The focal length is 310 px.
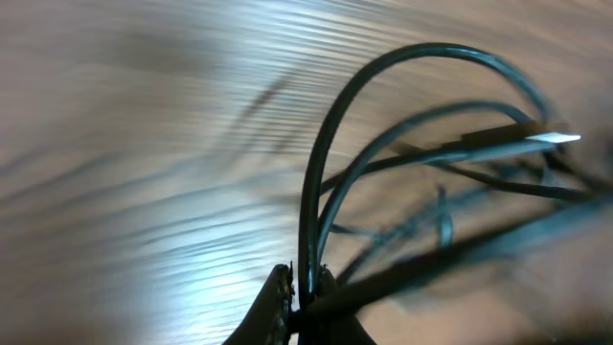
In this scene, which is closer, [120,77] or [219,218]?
[120,77]

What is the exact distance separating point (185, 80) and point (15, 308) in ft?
0.498

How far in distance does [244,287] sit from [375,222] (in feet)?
0.335

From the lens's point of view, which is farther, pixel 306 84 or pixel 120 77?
pixel 306 84

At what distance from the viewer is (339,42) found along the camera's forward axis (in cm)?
18.0

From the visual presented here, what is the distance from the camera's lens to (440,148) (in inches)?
8.87

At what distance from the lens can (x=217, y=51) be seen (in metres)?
0.160

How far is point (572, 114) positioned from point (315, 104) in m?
0.233

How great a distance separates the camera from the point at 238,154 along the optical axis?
0.589ft

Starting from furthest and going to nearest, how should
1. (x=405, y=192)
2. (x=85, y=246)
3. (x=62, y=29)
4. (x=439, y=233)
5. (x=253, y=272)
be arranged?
(x=439, y=233)
(x=405, y=192)
(x=253, y=272)
(x=85, y=246)
(x=62, y=29)

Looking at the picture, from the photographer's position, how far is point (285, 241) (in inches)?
8.12

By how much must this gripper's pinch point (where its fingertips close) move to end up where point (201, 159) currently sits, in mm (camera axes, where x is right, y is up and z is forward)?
(-58, 41, 78)

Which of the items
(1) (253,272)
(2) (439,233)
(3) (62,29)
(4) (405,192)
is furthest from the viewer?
(2) (439,233)

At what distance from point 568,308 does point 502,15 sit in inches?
13.40

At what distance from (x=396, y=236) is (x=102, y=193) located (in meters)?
0.194

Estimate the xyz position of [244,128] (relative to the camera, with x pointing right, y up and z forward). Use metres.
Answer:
(-0.035, 0.025, 0.176)

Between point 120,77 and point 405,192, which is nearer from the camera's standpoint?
point 120,77

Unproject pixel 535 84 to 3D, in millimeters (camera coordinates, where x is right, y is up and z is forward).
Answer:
(177, 68, 238)

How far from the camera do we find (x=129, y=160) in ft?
0.531

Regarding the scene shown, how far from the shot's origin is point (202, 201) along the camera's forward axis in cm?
18.0

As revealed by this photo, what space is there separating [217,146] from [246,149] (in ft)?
0.053

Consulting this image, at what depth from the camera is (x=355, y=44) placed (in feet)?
0.600

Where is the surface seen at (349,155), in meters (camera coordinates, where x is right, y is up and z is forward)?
(0.028, 0.011, 0.206)

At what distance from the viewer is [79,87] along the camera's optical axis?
14.6cm

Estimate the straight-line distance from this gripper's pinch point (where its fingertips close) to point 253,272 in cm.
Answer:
12.0

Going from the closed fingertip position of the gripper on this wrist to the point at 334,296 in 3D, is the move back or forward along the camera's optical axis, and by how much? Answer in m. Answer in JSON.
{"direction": "back", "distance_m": 0.023}

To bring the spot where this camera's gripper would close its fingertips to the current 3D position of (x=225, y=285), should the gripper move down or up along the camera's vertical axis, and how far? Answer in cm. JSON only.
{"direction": "down", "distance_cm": 3.9}
